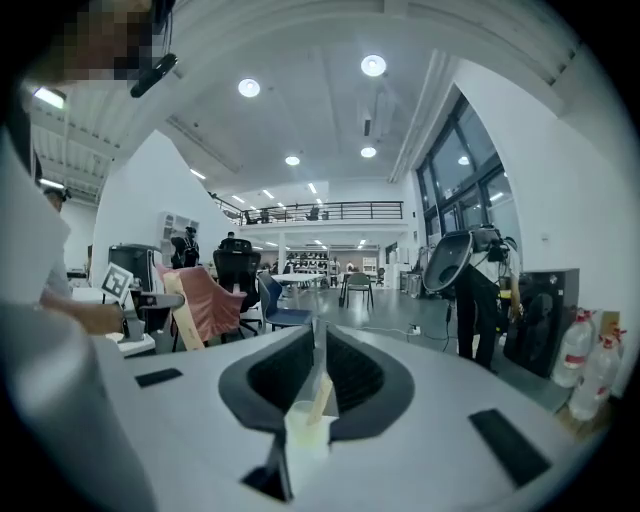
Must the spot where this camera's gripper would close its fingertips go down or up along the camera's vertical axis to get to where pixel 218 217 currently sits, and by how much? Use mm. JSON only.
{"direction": "up", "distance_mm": 1108}

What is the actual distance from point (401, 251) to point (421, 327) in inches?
161.36

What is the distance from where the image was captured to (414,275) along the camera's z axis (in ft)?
12.816

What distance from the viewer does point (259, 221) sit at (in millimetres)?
6928

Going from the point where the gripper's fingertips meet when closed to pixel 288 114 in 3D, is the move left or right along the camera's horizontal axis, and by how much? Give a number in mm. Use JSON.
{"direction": "left", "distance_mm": 1000}

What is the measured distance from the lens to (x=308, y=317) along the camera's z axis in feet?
4.348

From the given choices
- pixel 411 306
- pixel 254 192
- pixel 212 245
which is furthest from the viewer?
pixel 254 192

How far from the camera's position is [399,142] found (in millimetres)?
4253

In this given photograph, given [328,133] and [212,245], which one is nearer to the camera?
[212,245]

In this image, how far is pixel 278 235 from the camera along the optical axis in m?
6.553

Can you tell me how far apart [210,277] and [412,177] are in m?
6.188

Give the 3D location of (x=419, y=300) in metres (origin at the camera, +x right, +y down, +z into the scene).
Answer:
(2.550, 1.201, 3.367)

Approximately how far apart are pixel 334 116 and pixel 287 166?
3042mm

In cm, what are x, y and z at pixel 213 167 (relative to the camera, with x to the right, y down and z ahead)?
(-505.9, -410.4, 571.5)

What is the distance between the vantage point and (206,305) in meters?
0.941

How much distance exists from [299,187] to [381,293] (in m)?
6.044

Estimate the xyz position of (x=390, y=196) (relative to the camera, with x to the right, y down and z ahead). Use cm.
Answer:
(292.8, -237.8, 570.9)

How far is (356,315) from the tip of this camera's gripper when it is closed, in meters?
2.741

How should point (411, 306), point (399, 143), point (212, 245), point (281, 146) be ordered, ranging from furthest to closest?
point (281, 146), point (399, 143), point (212, 245), point (411, 306)

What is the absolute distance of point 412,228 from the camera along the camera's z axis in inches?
190.03

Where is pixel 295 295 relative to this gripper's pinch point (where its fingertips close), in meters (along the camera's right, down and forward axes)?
(-0.261, 0.407, 1.503)

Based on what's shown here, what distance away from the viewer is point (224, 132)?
4078 millimetres

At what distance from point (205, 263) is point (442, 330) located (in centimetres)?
500.7

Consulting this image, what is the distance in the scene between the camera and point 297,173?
650.5 centimetres

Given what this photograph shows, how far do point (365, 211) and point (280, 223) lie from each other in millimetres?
3620

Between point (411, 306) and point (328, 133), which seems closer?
point (411, 306)
